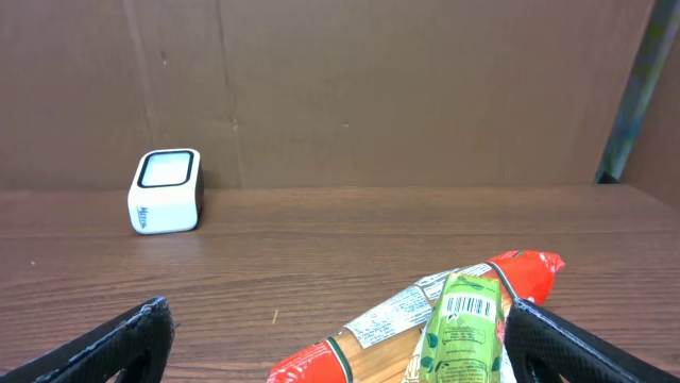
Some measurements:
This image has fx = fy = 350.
Find the gripper displacement, left-right and up-down in the camera view, that aligns it with the green packet. Report lengths in mm.
right 81 mm; down 102 mm
To center the gripper on the barcode, go left or right?
right
Distance the end effector must still advance to draw level with the barcode in mm?
113 mm
How deep is the green packet relative to the fingertips, in the gripper's pointing direction in mm?
91 mm
